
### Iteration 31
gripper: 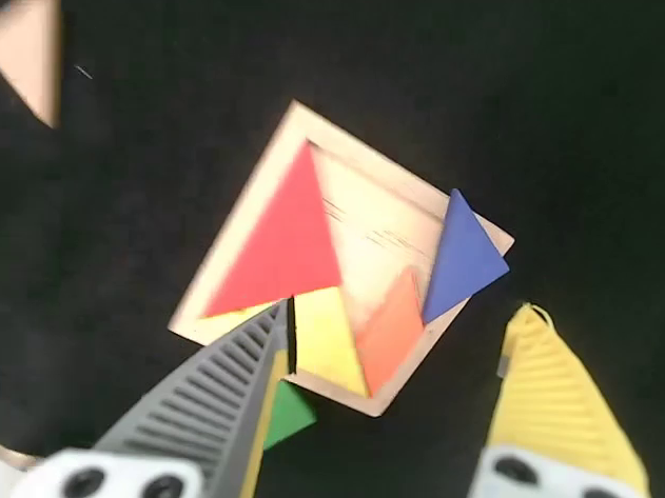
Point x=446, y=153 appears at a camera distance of 222 mm.
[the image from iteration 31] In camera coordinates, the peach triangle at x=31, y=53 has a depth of 185 mm.

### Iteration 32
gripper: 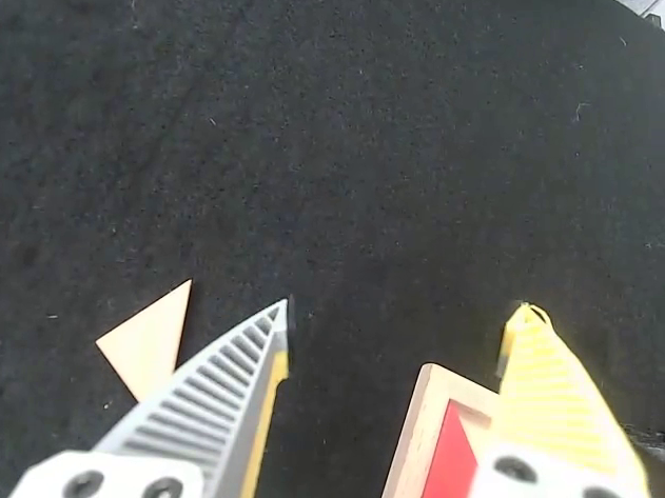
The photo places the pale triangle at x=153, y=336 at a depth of 157 mm.
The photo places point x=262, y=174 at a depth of 190 mm.
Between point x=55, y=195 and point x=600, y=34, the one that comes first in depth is point x=55, y=195.
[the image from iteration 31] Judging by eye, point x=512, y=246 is 246 mm from the camera.
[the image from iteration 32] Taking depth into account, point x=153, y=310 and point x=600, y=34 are 298 mm apart.
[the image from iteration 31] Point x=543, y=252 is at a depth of 249 mm.
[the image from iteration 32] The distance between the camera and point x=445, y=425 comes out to 180 mm.
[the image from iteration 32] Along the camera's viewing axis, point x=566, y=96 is 265 mm out.
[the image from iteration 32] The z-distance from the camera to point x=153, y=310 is 160 mm.
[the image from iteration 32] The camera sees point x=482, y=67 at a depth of 249 mm.
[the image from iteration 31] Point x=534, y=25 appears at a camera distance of 204 mm.
